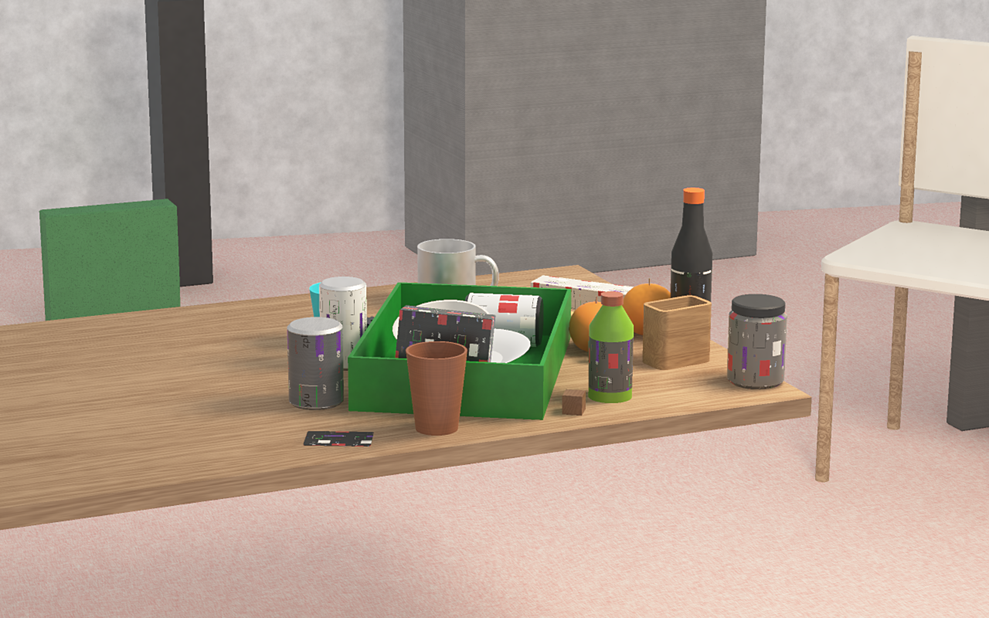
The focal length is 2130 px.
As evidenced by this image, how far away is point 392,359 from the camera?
9.193 ft

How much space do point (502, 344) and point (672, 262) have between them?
289 mm

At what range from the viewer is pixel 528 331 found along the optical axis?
305.1 cm

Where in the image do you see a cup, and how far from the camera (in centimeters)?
(436, 385), 271.0 centimeters

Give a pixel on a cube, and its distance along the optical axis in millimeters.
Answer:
[573,402], 2813 millimeters

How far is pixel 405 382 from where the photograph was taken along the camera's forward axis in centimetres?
280.8

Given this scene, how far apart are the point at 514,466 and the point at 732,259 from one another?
179.2cm

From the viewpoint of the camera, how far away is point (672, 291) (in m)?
3.10

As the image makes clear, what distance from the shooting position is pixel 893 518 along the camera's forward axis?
409.9cm

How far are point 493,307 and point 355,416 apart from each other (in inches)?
13.51

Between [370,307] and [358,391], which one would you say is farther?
[370,307]

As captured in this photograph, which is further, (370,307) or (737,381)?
(370,307)

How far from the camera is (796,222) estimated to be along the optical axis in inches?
252.80

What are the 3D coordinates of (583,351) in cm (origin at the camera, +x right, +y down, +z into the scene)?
(13.0, 6.1, 309.5)

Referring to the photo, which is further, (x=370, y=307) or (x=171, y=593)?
(x=171, y=593)

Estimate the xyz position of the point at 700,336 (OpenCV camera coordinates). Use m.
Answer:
(0.293, 0.039, 3.026)

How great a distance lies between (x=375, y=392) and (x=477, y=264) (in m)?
2.89

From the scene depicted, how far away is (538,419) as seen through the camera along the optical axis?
2.80m

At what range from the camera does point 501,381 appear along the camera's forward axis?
109.86 inches
